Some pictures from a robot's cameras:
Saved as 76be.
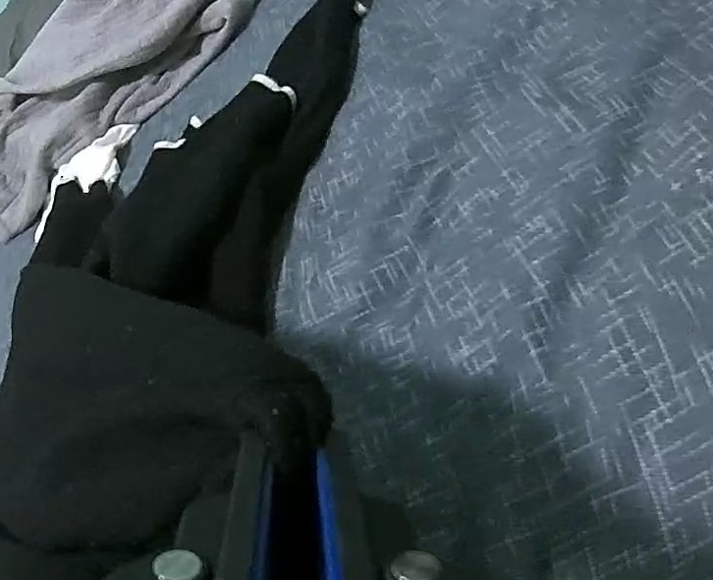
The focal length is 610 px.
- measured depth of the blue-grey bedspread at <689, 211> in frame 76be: 18 cm
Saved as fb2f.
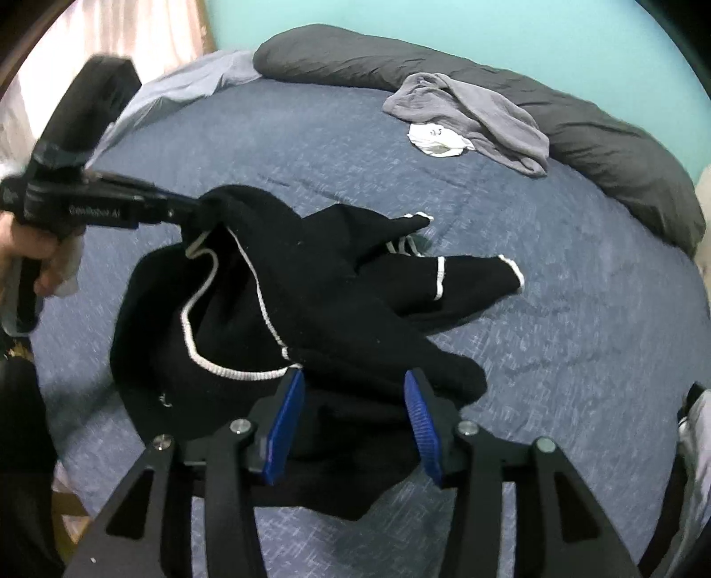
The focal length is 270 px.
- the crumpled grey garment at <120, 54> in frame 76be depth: 55 cm
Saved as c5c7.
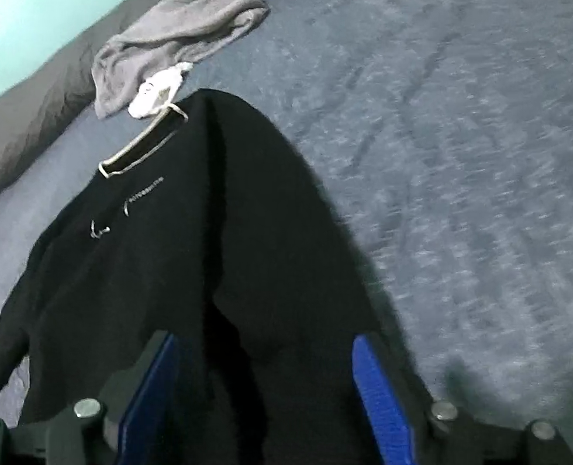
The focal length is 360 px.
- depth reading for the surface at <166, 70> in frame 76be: 58 cm
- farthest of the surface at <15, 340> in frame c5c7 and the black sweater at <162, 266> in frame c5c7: The surface at <15, 340> in frame c5c7
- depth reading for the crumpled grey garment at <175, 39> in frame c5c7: 64 cm
